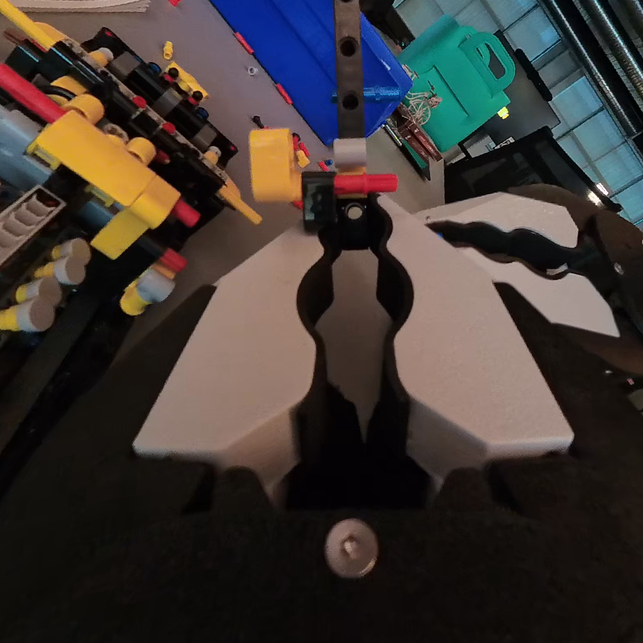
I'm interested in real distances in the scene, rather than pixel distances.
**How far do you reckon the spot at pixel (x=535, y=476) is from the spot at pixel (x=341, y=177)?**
8.2 cm

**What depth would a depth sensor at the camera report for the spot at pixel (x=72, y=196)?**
12.2 cm

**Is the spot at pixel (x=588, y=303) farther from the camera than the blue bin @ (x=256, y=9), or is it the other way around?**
The blue bin @ (x=256, y=9)

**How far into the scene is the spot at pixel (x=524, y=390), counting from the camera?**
7.3 cm

